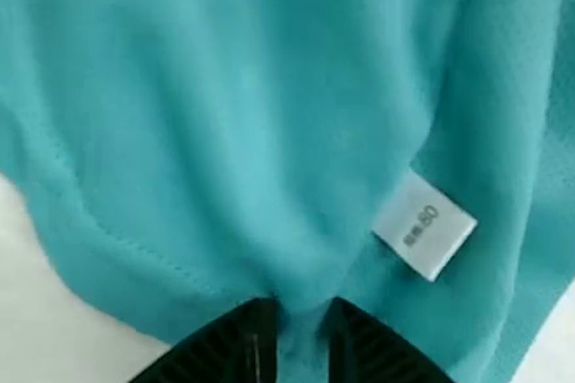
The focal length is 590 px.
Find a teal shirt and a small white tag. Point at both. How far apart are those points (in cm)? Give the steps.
Teal shirt: pixel (206, 97), depth ≈ 12.1 cm
Small white tag: pixel (422, 224), depth ≈ 12.7 cm
Offset in the image plane ≈ 5.2 cm
Depth offset = 12.7 − 12.1 = 0.6 cm
Straight-line distance = √(offset in the image plane² + depth offset²) = √(5.2² + 0.6²) = 5.2 cm
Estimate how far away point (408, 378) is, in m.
0.104
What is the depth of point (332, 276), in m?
0.134
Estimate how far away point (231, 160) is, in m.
0.125
